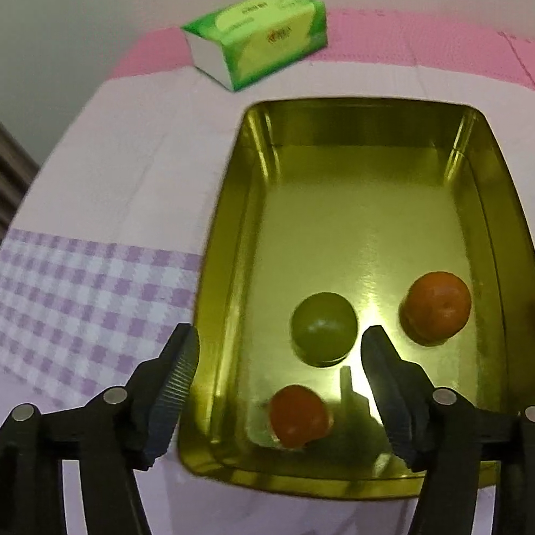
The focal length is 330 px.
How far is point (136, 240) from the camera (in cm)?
24.0
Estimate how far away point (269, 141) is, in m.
0.255
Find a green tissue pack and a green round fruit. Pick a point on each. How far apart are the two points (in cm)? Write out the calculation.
Green tissue pack: pixel (242, 43), depth ≈ 27.4 cm
Green round fruit: pixel (323, 321), depth ≈ 16.0 cm
Difference across the image ≈ 23.4 cm
Depth difference = 27.4 − 16.0 = 11.4 cm
Total distance = √(difference across the image² + depth difference²) = √(23.4² + 11.4²) = 26.0 cm
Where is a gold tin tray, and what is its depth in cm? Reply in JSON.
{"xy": [350, 197], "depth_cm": 22.8}
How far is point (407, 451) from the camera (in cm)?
6.6
